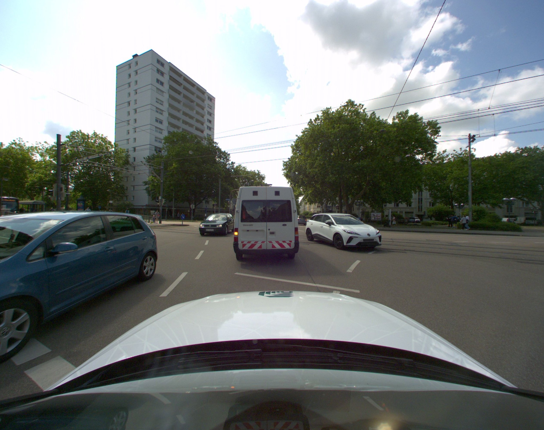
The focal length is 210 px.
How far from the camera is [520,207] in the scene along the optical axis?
6033cm

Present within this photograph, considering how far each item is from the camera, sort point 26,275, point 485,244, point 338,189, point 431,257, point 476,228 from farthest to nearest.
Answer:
1. point 338,189
2. point 476,228
3. point 485,244
4. point 431,257
5. point 26,275

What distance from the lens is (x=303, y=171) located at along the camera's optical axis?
31.3m

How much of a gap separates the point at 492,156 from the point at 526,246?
167 feet

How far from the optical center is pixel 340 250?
844 cm

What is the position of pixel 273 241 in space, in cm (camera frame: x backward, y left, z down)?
(-598, -4, 74)

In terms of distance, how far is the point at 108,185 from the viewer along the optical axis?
5365cm

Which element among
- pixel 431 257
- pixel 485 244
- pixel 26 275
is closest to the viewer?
pixel 26 275

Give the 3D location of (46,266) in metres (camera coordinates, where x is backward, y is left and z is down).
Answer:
(-2.64, 2.82, 0.62)

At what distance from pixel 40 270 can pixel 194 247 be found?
22.2 feet

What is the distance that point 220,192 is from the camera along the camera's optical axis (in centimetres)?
4563

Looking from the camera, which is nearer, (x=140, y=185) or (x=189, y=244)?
(x=189, y=244)

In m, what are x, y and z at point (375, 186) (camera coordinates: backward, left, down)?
(-39.86, -19.77, -5.31)

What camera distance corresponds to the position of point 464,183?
53.2m

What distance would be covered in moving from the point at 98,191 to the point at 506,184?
98.2m

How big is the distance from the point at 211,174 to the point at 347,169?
106 ft

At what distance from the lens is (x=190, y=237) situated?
12.7 metres

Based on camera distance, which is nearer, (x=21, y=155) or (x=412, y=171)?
(x=412, y=171)

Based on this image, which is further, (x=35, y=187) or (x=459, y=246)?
(x=35, y=187)

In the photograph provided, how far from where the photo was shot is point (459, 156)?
47.9 metres

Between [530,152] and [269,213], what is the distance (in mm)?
66731

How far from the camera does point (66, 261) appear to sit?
2885mm

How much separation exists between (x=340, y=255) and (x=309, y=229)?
378 centimetres
